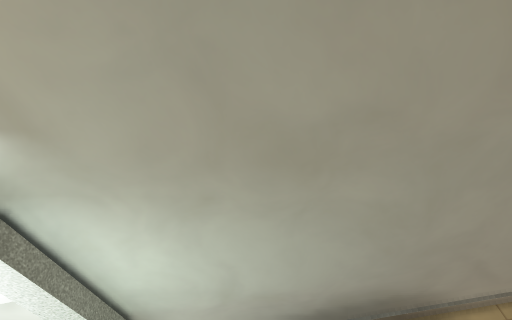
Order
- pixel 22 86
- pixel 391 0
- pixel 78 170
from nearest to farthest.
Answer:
pixel 391 0 < pixel 22 86 < pixel 78 170

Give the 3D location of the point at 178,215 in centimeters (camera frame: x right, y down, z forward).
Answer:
(-26.7, 19.1, 100.0)

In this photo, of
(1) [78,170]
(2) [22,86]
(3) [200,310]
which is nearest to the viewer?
(2) [22,86]

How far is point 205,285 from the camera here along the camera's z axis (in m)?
1.296

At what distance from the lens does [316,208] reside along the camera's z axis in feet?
3.356

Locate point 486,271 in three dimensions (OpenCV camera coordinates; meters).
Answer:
(1.094, 0.529, 1.378)

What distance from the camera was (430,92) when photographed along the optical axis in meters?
0.766

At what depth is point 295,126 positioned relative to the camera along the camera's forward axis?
80.5 centimetres

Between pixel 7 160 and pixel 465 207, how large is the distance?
150.4 centimetres

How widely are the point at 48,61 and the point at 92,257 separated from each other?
771 millimetres

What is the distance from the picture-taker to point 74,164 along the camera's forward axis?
0.838m

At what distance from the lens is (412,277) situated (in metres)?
1.369

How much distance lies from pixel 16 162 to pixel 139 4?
1.937 ft

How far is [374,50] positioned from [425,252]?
967mm

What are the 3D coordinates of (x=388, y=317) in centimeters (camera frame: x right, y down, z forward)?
(72.3, 85.9, 158.4)

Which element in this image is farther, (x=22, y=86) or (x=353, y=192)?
(x=353, y=192)

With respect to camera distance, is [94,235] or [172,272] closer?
[94,235]

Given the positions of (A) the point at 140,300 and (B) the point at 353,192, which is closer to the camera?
(B) the point at 353,192

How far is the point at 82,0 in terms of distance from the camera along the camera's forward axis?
0.587 m

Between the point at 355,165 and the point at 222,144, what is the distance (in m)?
0.420

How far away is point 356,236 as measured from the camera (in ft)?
3.741

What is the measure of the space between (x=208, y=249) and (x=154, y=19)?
32.60 inches

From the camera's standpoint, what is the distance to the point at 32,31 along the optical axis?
0.616 meters
